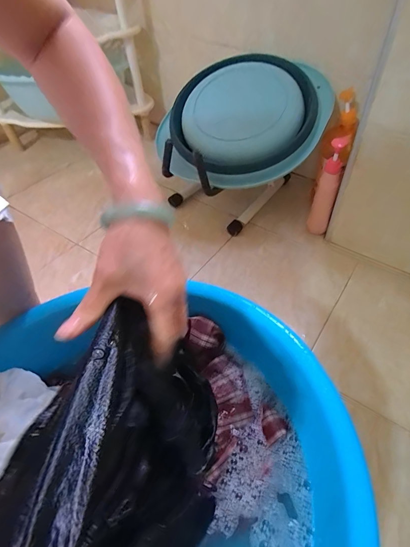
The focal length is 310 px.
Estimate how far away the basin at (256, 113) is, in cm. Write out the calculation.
Edges: (161, 121), (328, 121)
Physical span ≈ 38.4 cm
Span in pixels = 328 - 161 = 167 px
Depth = focal length * physical span / span in pixels = 310 * 38.4 / 167 = 71.3 cm
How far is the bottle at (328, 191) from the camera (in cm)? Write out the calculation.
Edges: (342, 136), (313, 234)
Physical span ≈ 23.4 cm
Span in pixels = sqrt((342 - 313)^2 + (234 - 136)^2) = 102 px
Depth = focal length * physical span / span in pixels = 310 * 23.4 / 102 = 71.1 cm
